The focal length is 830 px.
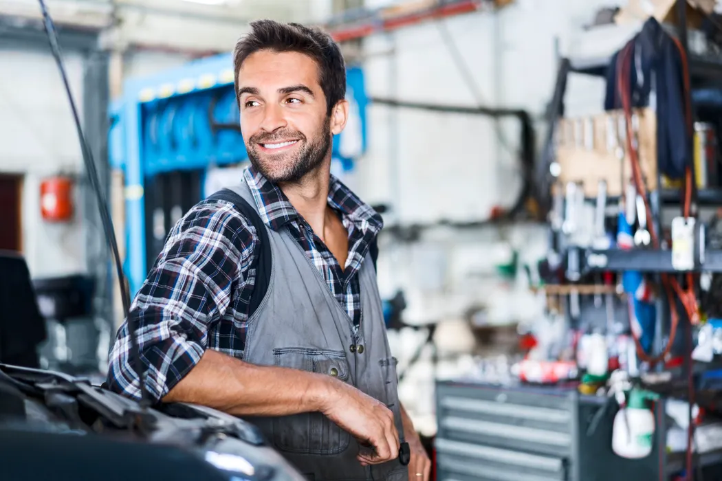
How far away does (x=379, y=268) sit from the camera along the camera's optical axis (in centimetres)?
912

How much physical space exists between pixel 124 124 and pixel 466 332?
12.3ft

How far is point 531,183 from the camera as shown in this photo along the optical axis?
23.9ft

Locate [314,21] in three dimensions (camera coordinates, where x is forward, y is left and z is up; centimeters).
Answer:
(955, 54, 253)

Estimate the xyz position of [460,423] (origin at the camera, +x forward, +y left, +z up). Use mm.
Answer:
(3213, -386, -713)

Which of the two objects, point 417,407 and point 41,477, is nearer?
point 41,477

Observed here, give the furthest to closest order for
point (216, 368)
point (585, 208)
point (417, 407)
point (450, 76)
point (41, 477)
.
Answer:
point (450, 76) > point (417, 407) > point (585, 208) > point (216, 368) > point (41, 477)

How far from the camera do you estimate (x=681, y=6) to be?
3.25 metres

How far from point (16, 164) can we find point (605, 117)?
21.9 feet

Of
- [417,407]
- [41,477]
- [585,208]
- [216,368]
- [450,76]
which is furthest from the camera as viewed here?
[450,76]

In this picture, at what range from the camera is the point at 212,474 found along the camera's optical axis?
0.80 meters

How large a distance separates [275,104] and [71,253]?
7.69 meters

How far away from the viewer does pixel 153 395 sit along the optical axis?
3.69 ft

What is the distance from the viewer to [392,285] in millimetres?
8727

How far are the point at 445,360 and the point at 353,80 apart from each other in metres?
4.07

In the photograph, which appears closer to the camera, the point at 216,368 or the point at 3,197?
the point at 216,368

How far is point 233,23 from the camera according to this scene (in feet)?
32.0

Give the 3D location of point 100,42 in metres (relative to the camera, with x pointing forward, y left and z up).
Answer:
(8.77, 2.76, 2.10)

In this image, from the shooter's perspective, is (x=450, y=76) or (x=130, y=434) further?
(x=450, y=76)

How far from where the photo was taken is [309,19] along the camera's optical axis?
975 centimetres

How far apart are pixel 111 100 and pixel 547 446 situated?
707 centimetres

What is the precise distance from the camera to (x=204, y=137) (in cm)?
468

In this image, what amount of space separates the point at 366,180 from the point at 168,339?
8.04m
